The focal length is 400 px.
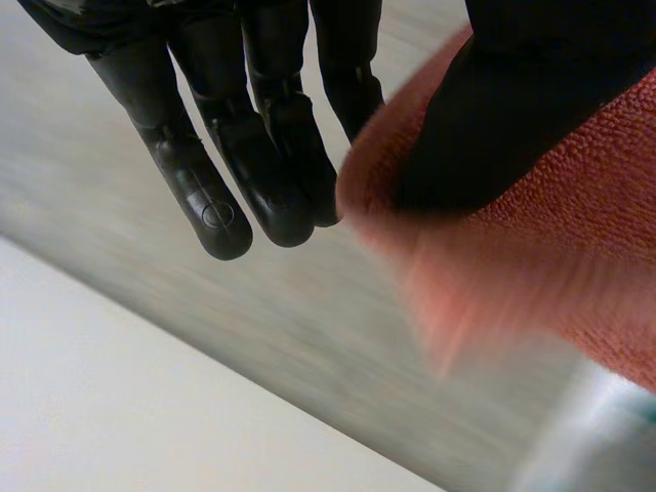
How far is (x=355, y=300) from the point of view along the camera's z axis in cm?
60.3

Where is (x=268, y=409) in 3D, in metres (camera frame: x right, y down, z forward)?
(-0.089, 0.233, 0.584)

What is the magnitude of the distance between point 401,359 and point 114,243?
1.630ft

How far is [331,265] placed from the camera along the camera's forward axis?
0.606m

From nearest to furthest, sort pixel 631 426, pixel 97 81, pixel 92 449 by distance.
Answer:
pixel 631 426 → pixel 92 449 → pixel 97 81

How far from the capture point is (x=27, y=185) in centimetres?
68.1

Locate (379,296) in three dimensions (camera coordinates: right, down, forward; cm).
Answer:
(7.5, 7.0, 59.7)

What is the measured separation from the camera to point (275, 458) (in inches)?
21.23

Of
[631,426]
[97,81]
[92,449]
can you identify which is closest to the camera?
[631,426]

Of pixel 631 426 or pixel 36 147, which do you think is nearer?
pixel 631 426

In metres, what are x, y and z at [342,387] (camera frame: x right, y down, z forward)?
(0.021, 0.211, 0.612)

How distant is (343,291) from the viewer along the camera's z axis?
1.985 feet

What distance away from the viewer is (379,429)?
60.6 centimetres

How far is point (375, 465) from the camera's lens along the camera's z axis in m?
0.562

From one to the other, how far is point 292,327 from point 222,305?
117mm

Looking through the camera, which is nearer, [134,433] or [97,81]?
[134,433]

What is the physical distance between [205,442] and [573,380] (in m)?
0.517

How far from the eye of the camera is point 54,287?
651mm

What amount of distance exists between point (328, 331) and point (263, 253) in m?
0.155

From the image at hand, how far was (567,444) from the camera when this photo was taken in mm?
533

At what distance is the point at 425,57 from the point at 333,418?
1.809 feet

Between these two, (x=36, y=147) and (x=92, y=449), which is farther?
(x=36, y=147)

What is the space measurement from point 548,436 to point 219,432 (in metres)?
0.462
